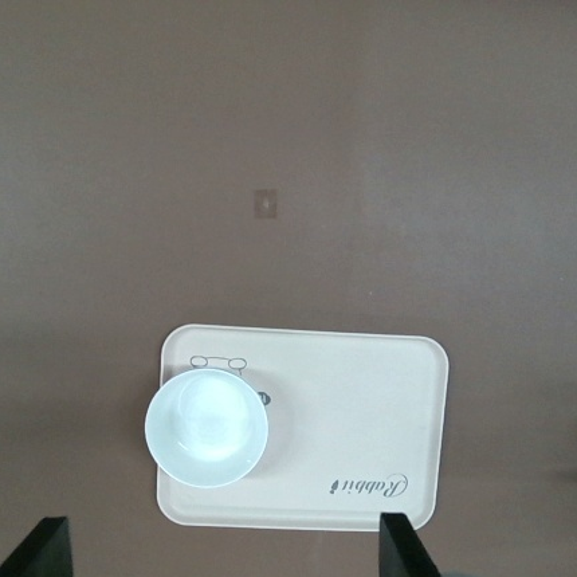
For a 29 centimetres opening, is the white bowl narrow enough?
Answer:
yes
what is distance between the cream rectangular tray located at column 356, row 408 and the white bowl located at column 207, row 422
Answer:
16.1 centimetres
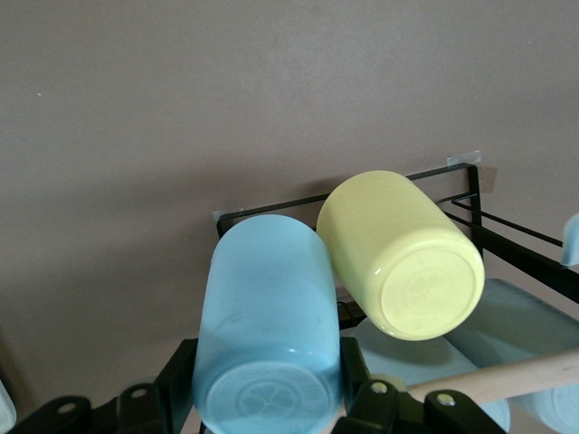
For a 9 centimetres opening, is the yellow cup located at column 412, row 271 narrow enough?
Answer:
yes
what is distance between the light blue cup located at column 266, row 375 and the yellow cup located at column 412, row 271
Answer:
7.4 centimetres
